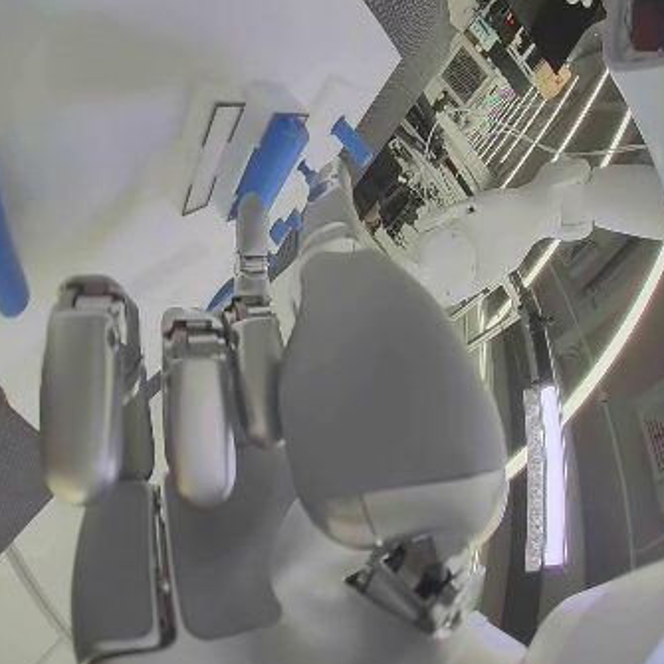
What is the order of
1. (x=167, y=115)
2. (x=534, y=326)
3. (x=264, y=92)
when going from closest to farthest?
1. (x=167, y=115)
2. (x=264, y=92)
3. (x=534, y=326)

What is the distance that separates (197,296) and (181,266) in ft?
0.260

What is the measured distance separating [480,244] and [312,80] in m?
0.292

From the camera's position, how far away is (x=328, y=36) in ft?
0.383

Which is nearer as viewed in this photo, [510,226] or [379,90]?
[379,90]

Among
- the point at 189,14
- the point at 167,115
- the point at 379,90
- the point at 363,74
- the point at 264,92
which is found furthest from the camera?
the point at 379,90

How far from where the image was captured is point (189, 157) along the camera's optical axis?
9.5 cm

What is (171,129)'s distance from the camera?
3.23 inches

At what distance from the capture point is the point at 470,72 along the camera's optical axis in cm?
187.8

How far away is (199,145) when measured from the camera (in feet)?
0.294

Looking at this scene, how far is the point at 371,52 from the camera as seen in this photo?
0.176 metres

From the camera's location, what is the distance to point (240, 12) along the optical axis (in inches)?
2.55

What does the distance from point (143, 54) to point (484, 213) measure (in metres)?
0.402

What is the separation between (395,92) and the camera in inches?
13.16

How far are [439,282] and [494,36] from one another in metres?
3.186

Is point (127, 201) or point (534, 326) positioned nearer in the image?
point (127, 201)

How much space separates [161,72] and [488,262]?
39.0cm

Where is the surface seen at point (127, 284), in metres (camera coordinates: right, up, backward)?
(-0.122, 0.019, -0.128)

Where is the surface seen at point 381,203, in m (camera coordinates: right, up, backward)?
(0.355, 0.700, -1.724)

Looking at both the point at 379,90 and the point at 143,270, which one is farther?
the point at 379,90

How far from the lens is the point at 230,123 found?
3.71 inches

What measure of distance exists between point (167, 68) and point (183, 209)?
6.1 centimetres

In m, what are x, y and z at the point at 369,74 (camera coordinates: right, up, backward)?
(0.043, 0.197, -0.205)
